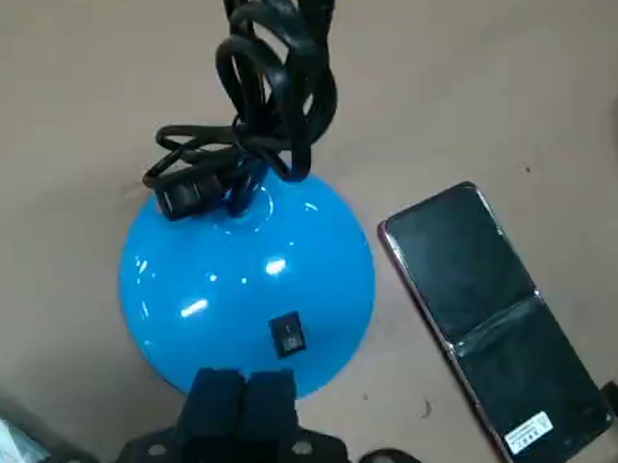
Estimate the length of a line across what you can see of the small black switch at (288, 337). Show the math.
Physical size ≈ 1.8 cm
Opposite edges: (282, 316), (293, 352)
Apparent size = sqrt((293 - 282)^2 + (352 - 316)^2) = 38 px
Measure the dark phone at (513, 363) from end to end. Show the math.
Physical size ≈ 16.9 cm
Opposite edges: (417, 203), (570, 458)
Apparent size = sqrt((570 - 417)^2 + (458 - 203)^2) = 297 px
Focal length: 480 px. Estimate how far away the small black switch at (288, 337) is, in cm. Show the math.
Distance from the camera = focal length * physical size / apparent size = 480 * 1.8 / 38 = 22.7 cm
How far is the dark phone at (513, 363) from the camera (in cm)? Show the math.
Distance from the camera = focal length * physical size / apparent size = 480 * 16.9 / 297 = 27.3 cm
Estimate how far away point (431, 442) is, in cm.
26.5
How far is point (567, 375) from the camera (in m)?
0.282
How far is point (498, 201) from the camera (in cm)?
31.2
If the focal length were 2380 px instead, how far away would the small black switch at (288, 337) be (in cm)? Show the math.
Distance from the camera = focal length * physical size / apparent size = 2380 * 1.8 / 38 = 112.7 cm
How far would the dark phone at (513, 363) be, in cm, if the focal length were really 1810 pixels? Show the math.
Distance from the camera = focal length * physical size / apparent size = 1810 * 16.9 / 297 = 103.0 cm
